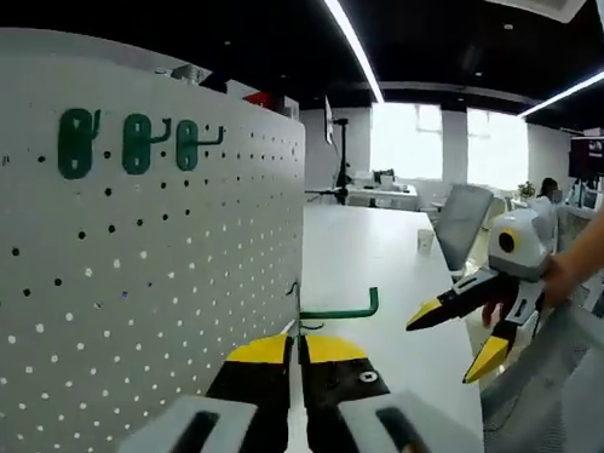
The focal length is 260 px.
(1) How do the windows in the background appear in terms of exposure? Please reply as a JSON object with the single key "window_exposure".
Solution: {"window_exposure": "overexposed"}
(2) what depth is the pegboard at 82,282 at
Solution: 0.4 ft
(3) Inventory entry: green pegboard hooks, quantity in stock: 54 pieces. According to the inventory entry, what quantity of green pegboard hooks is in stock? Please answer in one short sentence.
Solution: The inventory entry lists 54 pieces in stock.
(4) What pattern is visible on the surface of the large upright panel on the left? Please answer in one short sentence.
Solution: The panel is covered with a regular grid of small round holes.
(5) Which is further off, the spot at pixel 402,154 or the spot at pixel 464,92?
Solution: the spot at pixel 402,154
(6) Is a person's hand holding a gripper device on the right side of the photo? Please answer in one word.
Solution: Yes
